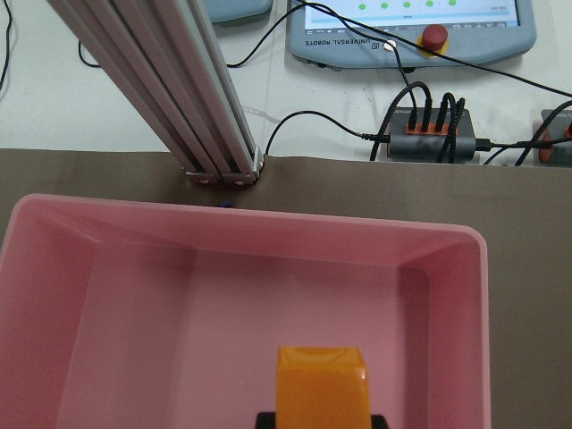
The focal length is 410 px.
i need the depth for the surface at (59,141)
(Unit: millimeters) Roughly 557 mm from the viewpoint.
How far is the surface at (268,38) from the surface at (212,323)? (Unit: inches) They're about 15.9 in apart.
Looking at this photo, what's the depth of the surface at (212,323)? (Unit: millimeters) Maybe 355 mm.
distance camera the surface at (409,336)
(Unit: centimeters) That's 33.7 cm.
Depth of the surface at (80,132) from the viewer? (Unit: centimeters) Around 55.8 cm.
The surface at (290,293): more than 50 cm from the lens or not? nope
